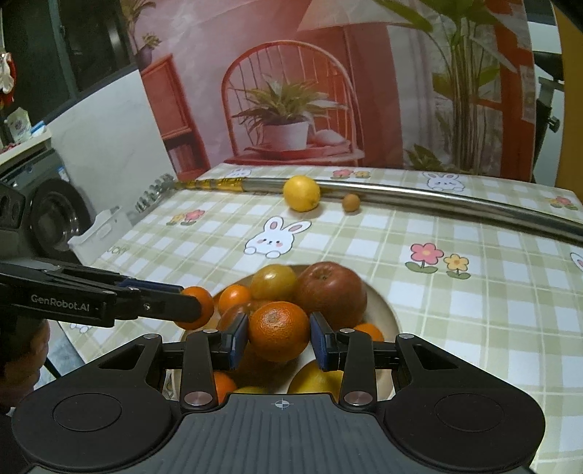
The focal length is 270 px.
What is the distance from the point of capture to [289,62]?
1.932 ft

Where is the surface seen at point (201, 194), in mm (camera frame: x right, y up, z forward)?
(-176, 136, 583)

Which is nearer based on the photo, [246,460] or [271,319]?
[246,460]

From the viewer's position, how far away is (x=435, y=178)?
0.43 metres

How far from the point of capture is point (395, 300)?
0.25 m

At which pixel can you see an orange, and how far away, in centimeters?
[278,330], 12.4 centimeters

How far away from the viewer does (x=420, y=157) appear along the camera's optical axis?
0.62 metres

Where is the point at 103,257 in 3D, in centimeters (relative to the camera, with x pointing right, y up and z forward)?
(-35.9, -0.4, 47.2)

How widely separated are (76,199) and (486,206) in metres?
1.73

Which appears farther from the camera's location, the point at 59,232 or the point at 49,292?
the point at 59,232

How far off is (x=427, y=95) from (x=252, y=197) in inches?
19.41

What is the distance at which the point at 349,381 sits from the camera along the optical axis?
0.211 ft

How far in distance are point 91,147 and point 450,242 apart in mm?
1649

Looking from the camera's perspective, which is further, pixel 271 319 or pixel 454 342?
pixel 454 342

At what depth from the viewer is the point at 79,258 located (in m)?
1.01

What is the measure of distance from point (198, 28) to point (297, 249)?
76.5cm

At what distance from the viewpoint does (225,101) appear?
2.409ft

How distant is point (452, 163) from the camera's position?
0.58 m
